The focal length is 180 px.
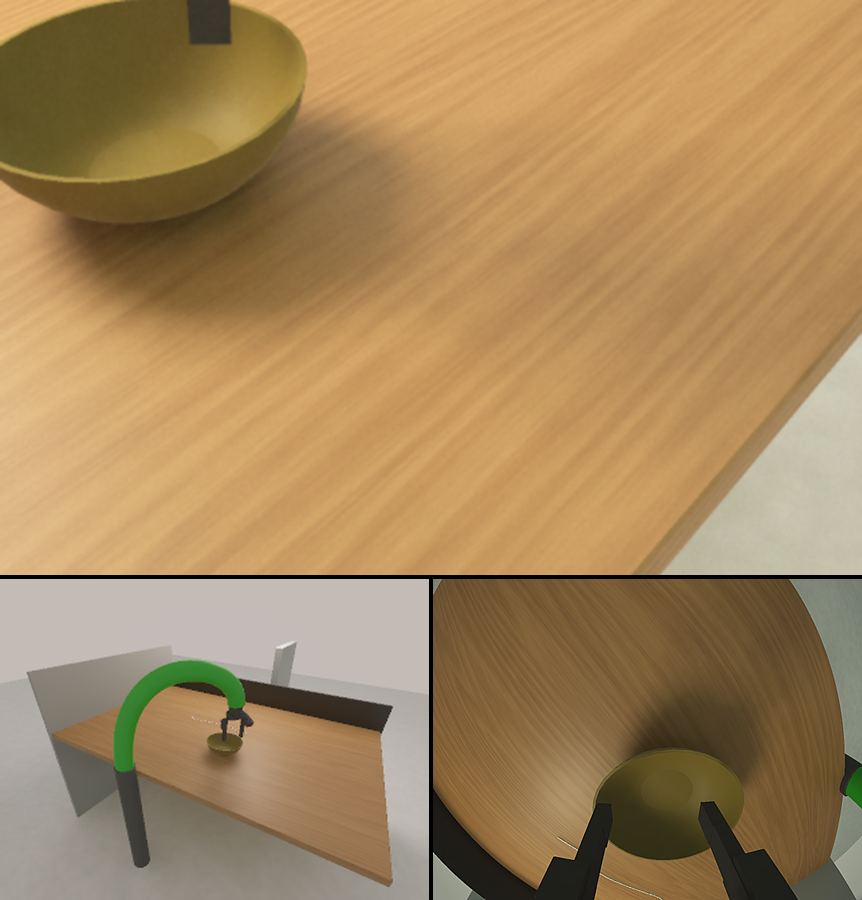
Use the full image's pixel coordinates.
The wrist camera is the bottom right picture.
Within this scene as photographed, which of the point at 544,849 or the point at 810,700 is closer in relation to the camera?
the point at 810,700

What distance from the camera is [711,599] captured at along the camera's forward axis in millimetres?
166

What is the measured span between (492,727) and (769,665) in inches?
16.63

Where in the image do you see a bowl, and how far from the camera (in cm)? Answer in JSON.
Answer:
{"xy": [667, 802], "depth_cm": 25.7}

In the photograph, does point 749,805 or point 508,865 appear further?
point 508,865

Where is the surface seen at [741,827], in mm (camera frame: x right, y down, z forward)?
(172, 163, 284)

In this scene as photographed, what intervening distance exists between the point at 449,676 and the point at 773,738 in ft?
1.927

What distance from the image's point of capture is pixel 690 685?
0.204 m

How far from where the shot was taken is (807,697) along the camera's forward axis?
199 millimetres

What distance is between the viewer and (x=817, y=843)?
334mm

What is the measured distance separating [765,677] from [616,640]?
0.189 meters

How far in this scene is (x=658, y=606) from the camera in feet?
0.567

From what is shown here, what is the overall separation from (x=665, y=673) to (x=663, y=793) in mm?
160

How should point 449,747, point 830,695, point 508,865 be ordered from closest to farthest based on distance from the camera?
1. point 830,695
2. point 449,747
3. point 508,865

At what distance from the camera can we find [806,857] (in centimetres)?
35.7

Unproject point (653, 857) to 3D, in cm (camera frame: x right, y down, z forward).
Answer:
(0.8, 17.1, 23.0)

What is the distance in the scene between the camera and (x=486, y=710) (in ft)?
0.718

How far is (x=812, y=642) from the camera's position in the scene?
16.9 centimetres
